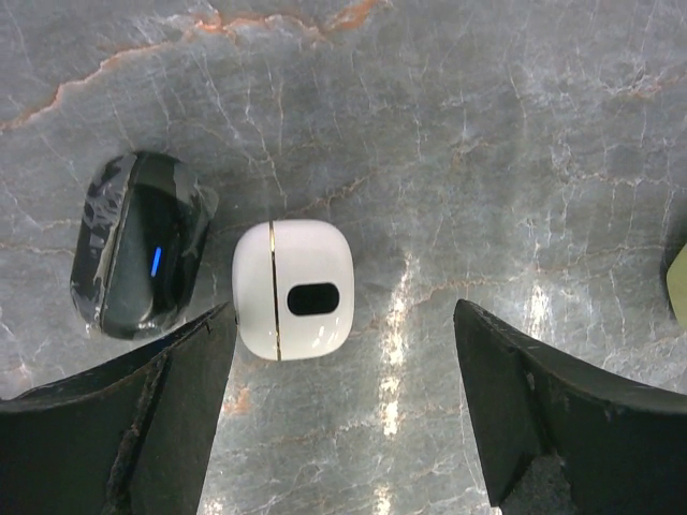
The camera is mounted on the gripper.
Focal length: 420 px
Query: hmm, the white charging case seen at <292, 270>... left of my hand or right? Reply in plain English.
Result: Left, I think.
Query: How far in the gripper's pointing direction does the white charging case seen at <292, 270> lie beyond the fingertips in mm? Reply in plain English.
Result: About 10 millimetres along the axis.
